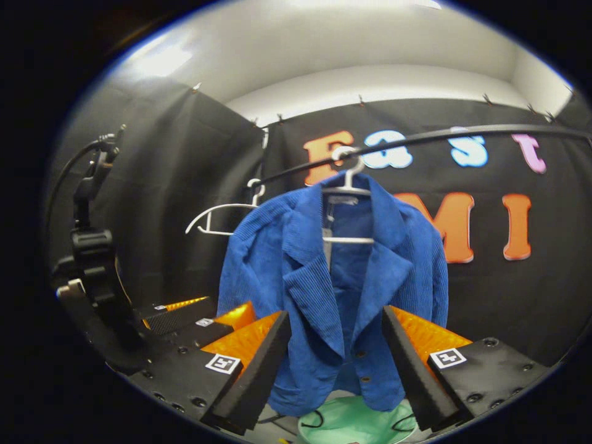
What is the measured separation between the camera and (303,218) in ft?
1.022

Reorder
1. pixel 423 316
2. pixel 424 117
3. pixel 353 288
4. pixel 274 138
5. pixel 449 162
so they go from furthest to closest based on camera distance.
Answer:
pixel 274 138 > pixel 424 117 > pixel 449 162 > pixel 353 288 > pixel 423 316

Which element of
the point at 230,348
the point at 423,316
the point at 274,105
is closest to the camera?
the point at 230,348

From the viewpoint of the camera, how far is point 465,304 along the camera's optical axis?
0.531 m

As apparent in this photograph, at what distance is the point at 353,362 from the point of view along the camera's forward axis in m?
0.308

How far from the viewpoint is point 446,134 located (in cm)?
21.6

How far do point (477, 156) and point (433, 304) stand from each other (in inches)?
33.31

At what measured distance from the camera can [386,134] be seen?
0.874 metres

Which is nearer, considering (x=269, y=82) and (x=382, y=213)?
(x=382, y=213)

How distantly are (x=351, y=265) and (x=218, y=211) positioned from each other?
784 mm

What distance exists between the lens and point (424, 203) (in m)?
0.720

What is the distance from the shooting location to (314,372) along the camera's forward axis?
283 millimetres

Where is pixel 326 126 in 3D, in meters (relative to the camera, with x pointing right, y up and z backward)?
(0.167, 0.686, -1.105)

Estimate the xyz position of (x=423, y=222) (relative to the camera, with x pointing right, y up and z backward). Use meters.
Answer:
(0.245, -0.001, -0.322)

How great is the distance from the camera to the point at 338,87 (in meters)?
1.350

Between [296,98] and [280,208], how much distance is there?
1.844m

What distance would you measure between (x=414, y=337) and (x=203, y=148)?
3.836 ft

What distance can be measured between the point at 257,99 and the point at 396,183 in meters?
2.203

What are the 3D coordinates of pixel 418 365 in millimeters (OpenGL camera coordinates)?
(50, -74, -52)

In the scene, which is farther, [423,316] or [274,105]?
[274,105]

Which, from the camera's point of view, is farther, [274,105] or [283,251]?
[274,105]

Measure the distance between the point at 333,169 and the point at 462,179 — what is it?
2.167ft

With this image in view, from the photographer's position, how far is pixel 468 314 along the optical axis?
1.678ft
